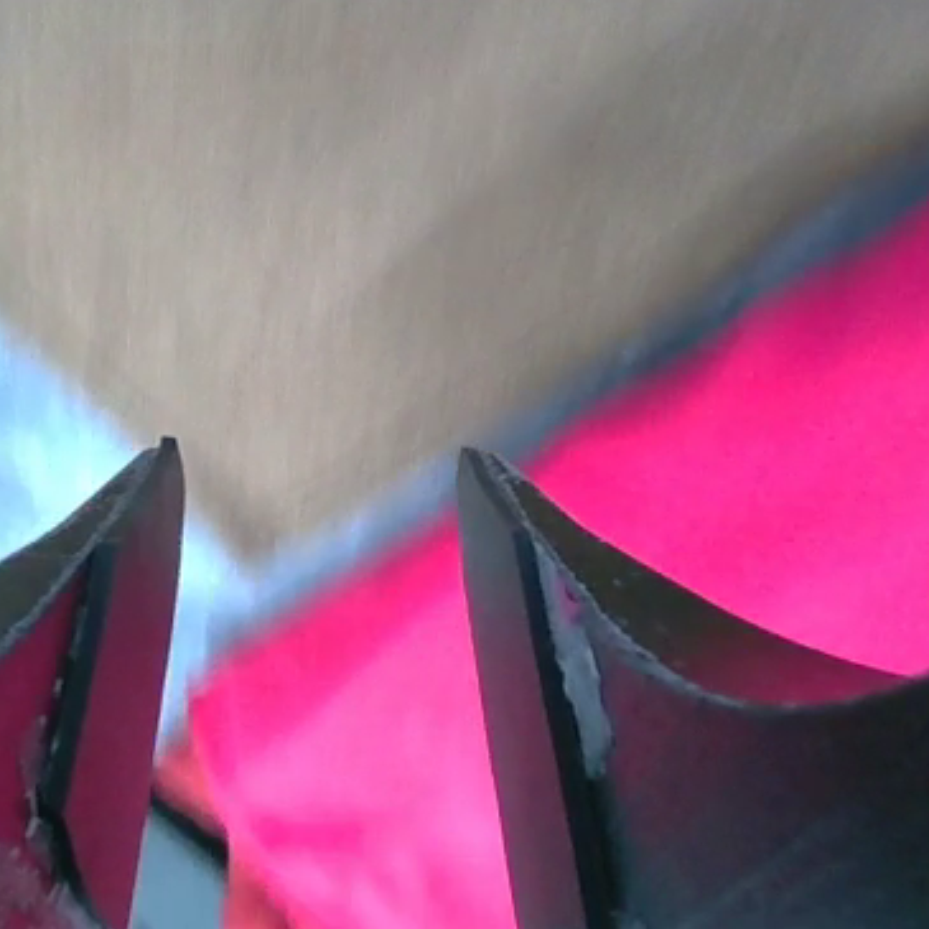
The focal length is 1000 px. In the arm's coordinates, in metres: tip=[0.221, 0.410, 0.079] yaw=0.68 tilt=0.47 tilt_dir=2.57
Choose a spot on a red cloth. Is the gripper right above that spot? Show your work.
Red cloth: pixel (892, 469)
Spot straight below the gripper: (370, 303)
Error right in the picture: about 0.094 m
Error up in the picture: about -0.011 m
Picture right, in the arm's axes = (cos(yaw), sin(yaw)) = (cos(0.68), sin(0.68)) = (0.778, 0.629)
Picture up, in the arm's axes = (-sin(yaw), cos(yaw)) = (-0.629, 0.778)
Move = error right * picture right + error up * picture up = 0.094 * (0.778, 0.629) + (-0.011) * (-0.629, 0.778) = (0.080, 0.051) m
New position = tip + move = (0.221, 0.410) + (0.080, 0.051) = (0.301, 0.461) m
Length of the move = sqrt(0.080^2 + 0.051^2) = 0.095 m
Lined up (within 0.02 m)? 0.095 >= 0.02, so no
